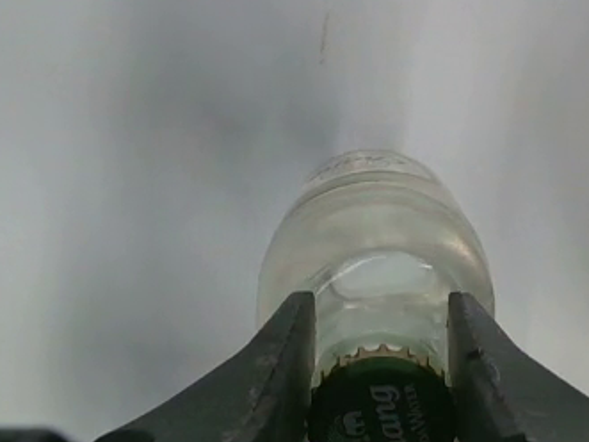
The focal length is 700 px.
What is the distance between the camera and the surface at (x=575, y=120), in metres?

0.356 metres.

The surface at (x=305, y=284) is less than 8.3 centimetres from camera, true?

No.

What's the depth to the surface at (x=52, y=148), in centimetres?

35.5 centimetres.

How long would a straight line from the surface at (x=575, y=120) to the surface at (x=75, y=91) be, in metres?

0.255 metres.

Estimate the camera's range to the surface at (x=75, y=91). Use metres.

0.351 metres.

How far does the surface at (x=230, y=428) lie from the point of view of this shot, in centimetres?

7.9 centimetres.

